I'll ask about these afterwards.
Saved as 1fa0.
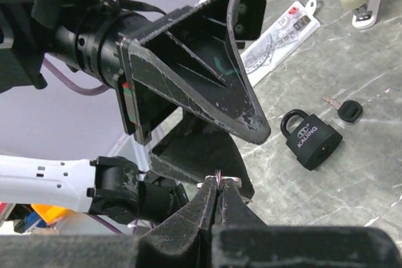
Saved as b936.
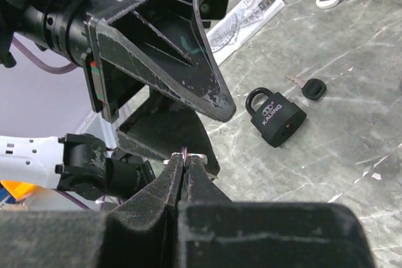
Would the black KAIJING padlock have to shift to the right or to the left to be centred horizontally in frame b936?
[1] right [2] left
2
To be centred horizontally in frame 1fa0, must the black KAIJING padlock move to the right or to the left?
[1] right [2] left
2
